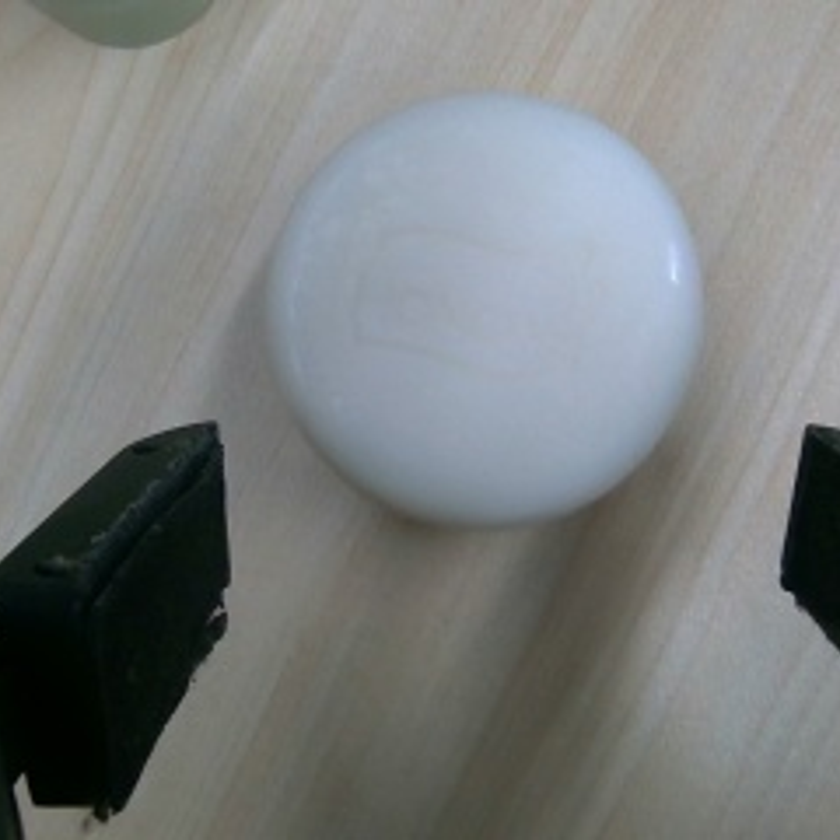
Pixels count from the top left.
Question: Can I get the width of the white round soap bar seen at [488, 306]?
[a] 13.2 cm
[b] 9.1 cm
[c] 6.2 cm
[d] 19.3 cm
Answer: [c] 6.2 cm

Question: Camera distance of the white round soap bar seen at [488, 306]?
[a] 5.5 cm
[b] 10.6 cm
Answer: [b] 10.6 cm

